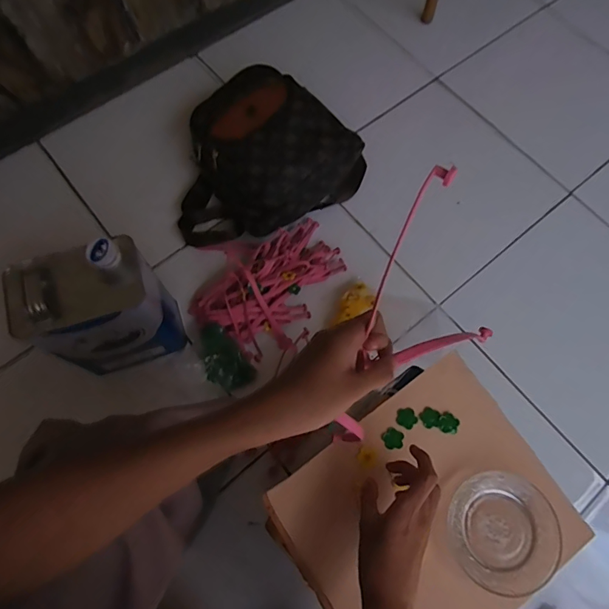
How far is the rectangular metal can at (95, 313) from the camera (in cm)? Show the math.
Opposite edges: (9, 334), (164, 288)
Actual size ~ 24.2 cm
Size in pixels = sqrt((164 - 9)**2 + (334 - 288)**2) = 162 px
Focal length ~ 430 px
Depth = focal length * actual size / size in pixels = 430 * 24.2 / 162 = 64.2 cm
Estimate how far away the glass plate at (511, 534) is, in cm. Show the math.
Opposite edges: (504, 472), (504, 597)
Actual size ~ 13.2 cm
Size in pixels = 597 - 472 = 125 px
Depth = focal length * actual size / size in pixels = 430 * 13.2 / 125 = 45.4 cm
